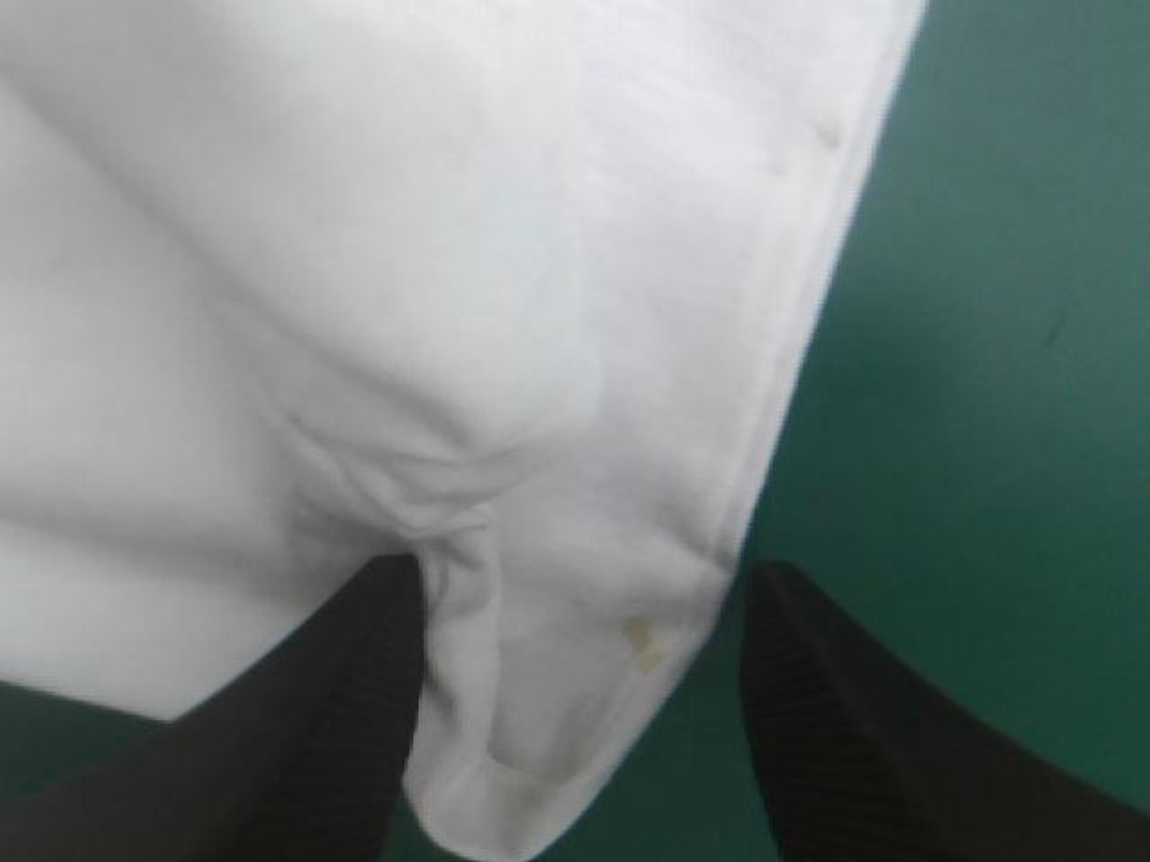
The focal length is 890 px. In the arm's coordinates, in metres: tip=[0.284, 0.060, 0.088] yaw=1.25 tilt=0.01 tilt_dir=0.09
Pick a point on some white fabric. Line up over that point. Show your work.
White fabric: pixel (489, 187)
Going straight down, the gripper lands at: (582, 582)
Offset right in the picture: about -0.012 m
Offset up in the picture: about 0.059 m
Picture right, in the arm's axes = (cos(yaw), sin(yaw)) = (cos(1.25), sin(1.25)) = (0.315, 0.949)
Picture up, in the arm's axes = (-sin(yaw), cos(yaw)) = (-0.949, 0.315)
Move = offset right * picture right + offset up * picture up = -0.012 * (0.315, 0.949) + 0.059 * (-0.949, 0.315) = (-0.060, 0.007) m
Goal = tip + move = (0.284, 0.060) + (-0.060, 0.007) = (0.224, 0.067) m
Distance to move = sqrt((-0.060)^2 + 0.007^2) = 0.060 m
Lined up before the move (within 0.02 m)? 0.060 >= 0.02, so no
